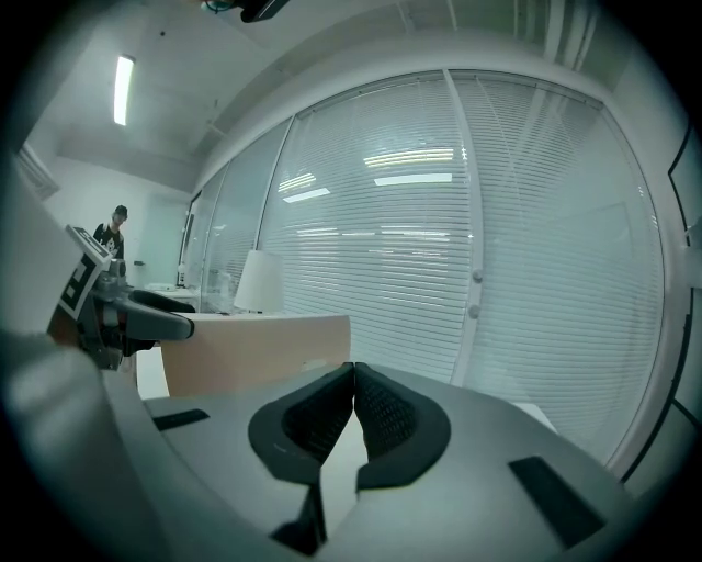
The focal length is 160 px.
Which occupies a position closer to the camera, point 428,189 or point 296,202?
point 428,189

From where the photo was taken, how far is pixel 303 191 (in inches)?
30.71

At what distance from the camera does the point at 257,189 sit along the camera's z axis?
0.990 m

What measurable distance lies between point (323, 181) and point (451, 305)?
762mm

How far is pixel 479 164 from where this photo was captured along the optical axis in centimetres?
42.7

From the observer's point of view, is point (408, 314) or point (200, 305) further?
point (200, 305)

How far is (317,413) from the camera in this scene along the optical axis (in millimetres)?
70

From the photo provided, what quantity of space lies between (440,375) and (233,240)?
1485mm

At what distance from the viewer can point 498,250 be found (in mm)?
402

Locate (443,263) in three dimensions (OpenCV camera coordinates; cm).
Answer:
(28.5, -5.3, 48.1)

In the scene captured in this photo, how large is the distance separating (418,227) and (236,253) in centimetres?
118.2

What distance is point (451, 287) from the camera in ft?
1.528

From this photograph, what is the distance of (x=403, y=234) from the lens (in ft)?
1.791

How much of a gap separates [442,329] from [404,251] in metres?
0.281

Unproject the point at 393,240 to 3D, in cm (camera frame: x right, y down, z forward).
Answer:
(14.1, -14.0, 56.1)

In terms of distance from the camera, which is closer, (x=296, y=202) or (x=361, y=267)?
(x=361, y=267)

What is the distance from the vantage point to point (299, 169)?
81.2 centimetres
